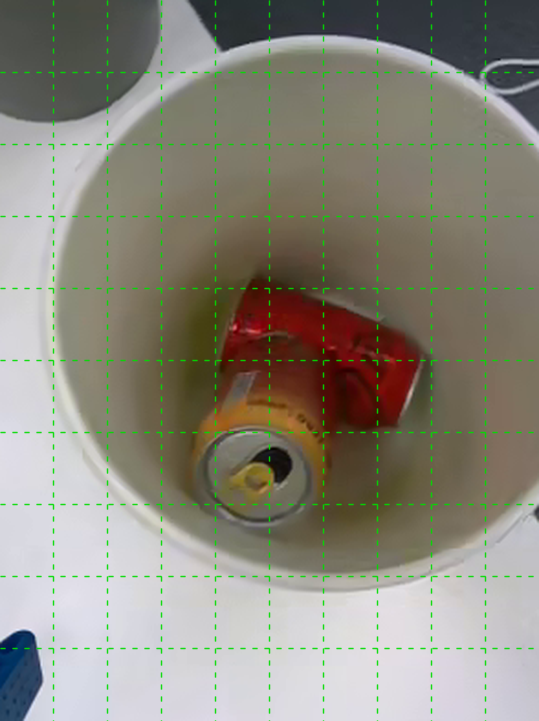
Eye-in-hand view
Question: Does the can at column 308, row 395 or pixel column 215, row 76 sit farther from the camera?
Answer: the can at column 308, row 395

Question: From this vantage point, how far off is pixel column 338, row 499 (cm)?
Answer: 44.6 centimeters

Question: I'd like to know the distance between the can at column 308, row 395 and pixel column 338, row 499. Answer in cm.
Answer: 10.6 centimeters

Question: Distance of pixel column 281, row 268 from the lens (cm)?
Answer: 45.9 centimeters

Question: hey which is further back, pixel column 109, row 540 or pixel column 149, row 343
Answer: pixel column 109, row 540

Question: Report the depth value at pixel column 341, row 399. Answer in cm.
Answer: 44.1 centimeters

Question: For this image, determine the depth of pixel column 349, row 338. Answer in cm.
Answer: 43.2 centimeters

